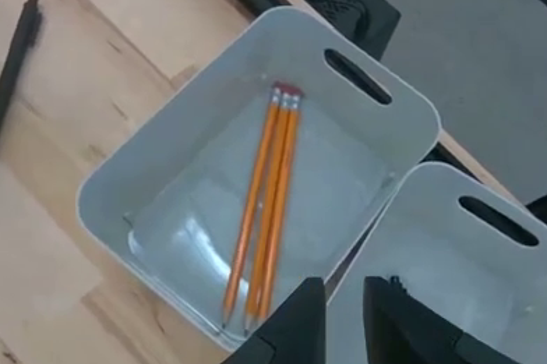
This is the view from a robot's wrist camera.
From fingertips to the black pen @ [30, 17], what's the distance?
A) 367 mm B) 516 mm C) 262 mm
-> A
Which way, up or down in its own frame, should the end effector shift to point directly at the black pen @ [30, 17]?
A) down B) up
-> B
